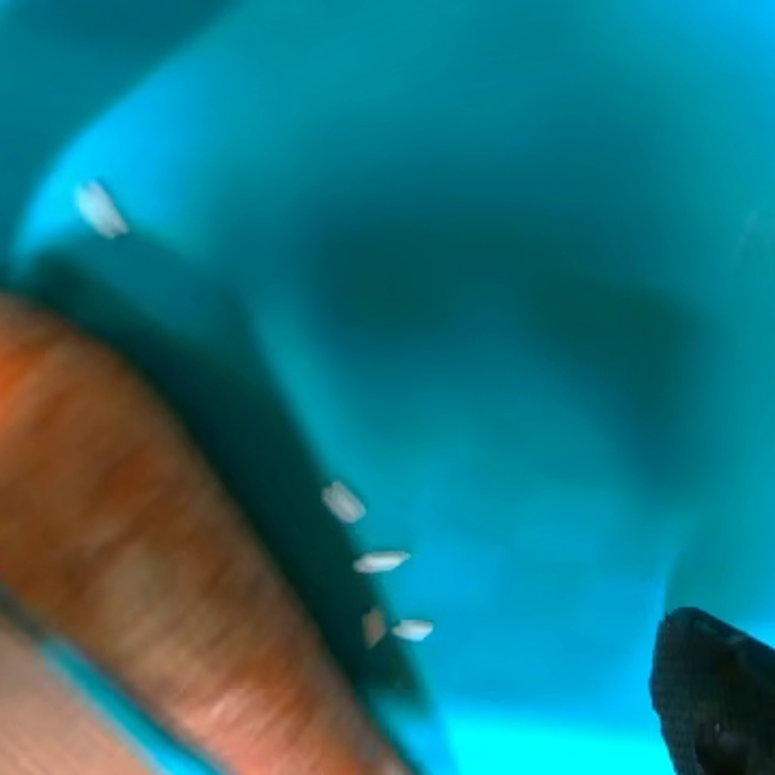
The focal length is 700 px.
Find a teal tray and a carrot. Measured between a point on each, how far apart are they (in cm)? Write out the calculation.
Teal tray: pixel (552, 276), depth ≈ 8.2 cm
Carrot: pixel (46, 455), depth ≈ 7.1 cm
Offset in the image plane ≈ 5.8 cm
Depth offset = 8.2 - 7.1 = 1.1 cm
Straight-line distance = √(offset in the image plane² + depth offset²) = √(5.8² + 1.1²) = 5.9 cm
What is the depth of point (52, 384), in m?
0.07
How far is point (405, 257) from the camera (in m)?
0.08
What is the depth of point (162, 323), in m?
0.09
